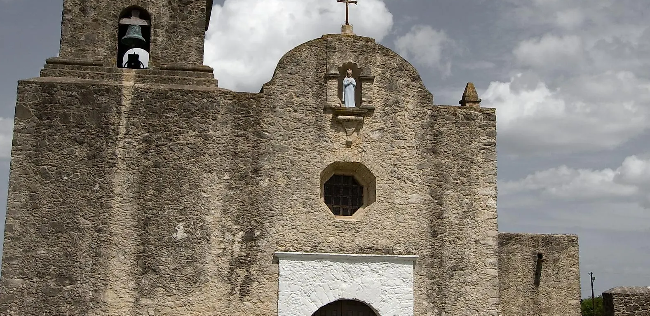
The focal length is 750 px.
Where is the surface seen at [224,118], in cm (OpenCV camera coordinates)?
(-151, -60, 1117)

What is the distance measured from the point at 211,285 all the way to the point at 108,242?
1.58 metres

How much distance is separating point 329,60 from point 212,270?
12.1 feet

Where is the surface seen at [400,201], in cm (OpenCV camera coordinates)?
(116, 66, 1142)

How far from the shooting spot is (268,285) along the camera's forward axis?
10.9 metres

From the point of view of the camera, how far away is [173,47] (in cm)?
1194

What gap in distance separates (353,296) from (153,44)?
199 inches

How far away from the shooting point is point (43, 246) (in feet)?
34.4

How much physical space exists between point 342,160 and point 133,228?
10.6 feet

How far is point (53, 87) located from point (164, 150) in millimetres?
1855

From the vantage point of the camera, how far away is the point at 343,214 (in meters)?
11.7

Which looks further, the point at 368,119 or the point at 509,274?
the point at 509,274

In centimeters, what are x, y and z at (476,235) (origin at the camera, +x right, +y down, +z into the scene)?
(233, 118, 1148)

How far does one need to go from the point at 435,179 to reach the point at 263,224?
275cm

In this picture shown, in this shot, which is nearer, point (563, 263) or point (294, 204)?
point (294, 204)

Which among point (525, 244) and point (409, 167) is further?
point (525, 244)

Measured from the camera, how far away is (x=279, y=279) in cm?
1091

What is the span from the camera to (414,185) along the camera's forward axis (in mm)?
11483

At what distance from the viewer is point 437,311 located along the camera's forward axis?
11.2 m

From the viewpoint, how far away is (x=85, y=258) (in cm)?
1054

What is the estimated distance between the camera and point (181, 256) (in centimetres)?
1072
